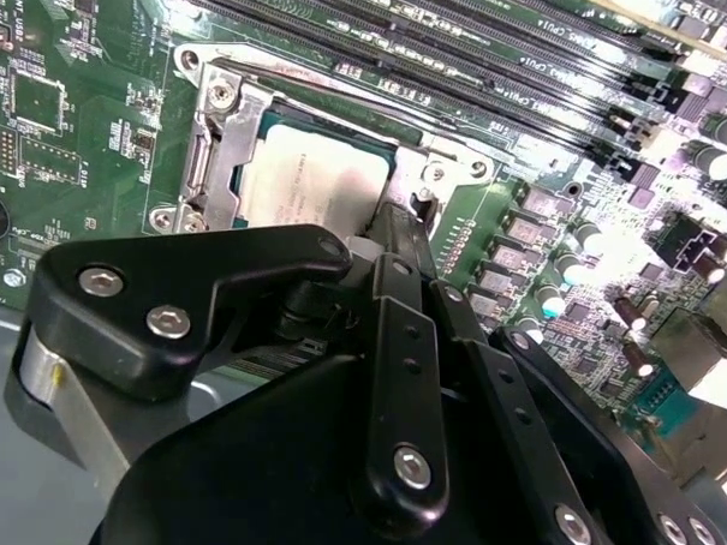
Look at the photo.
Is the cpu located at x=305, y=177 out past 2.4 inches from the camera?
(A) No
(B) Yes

(B)

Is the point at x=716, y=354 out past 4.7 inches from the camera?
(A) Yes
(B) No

(A)

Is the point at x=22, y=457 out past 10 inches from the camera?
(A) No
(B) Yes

(A)

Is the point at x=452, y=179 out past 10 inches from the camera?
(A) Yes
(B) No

(B)

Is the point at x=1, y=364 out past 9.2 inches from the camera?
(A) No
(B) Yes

(A)

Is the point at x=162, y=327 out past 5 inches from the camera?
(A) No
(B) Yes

(A)

